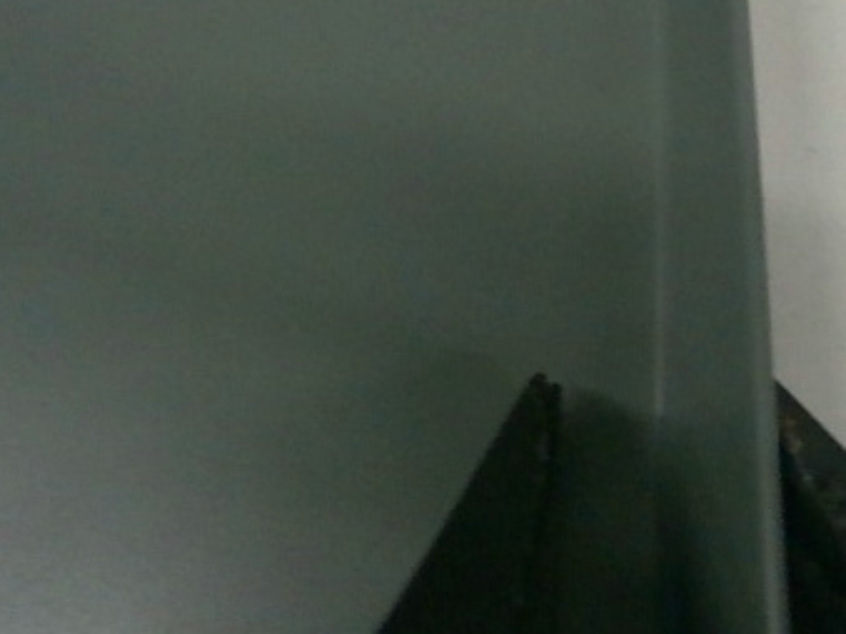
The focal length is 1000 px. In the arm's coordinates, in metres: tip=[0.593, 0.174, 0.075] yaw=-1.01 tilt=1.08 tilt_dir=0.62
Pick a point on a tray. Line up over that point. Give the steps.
Tray: pixel (243, 68)
Going straight down, the gripper lands at: (634, 404)
Gap right in the image: about -0.046 m
Gap up in the image: about 0.042 m
Image right, in the arm's axes = (cos(yaw), sin(yaw)) = (cos(-1.01), sin(-1.01)) = (0.532, -0.847)
Image up, in the arm's axes = (-sin(yaw), cos(yaw)) = (0.847, 0.532)
Move = gap right * image right + gap up * image up = -0.046 * (0.532, -0.847) + 0.042 * (0.847, 0.532) = (0.011, 0.061) m
New position = tip + move = (0.593, 0.174) + (0.011, 0.061) = (0.604, 0.235) m
Length of the move = sqrt(0.011^2 + 0.061^2) = 0.062 m
Already lined up (within 0.02 m)? 0.062 >= 0.02, so no
